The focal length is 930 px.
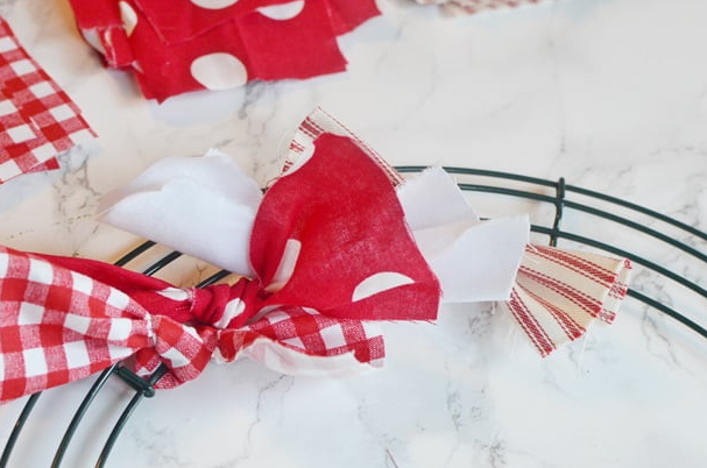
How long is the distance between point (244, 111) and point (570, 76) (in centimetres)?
25

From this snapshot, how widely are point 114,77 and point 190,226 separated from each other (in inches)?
9.1

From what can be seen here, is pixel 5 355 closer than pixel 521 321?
Yes

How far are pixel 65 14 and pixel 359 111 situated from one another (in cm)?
24

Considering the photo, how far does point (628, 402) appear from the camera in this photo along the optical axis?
532mm

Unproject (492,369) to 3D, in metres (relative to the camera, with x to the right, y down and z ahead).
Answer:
(0.08, 0.08, 0.54)

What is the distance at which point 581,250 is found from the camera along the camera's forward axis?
0.60 meters

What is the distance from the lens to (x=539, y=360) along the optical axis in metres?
0.54

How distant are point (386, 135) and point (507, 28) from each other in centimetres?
16

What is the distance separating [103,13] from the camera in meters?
0.67

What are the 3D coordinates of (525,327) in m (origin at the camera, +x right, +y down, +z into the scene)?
(0.10, 0.05, 0.52)

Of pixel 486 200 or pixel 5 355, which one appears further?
pixel 486 200

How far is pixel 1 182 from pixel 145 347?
0.18m

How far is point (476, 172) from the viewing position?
605 millimetres

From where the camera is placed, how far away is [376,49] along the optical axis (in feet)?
2.34

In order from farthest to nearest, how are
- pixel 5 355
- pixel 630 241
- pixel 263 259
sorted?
pixel 630 241
pixel 263 259
pixel 5 355

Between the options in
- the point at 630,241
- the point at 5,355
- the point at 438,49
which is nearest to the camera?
the point at 5,355

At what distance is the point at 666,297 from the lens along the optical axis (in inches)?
23.0

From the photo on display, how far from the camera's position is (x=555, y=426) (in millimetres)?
521

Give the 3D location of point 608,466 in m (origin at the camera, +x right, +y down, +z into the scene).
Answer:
(0.14, 0.13, 0.51)

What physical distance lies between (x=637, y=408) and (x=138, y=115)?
38 centimetres

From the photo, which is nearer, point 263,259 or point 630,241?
point 263,259

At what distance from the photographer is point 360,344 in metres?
0.49
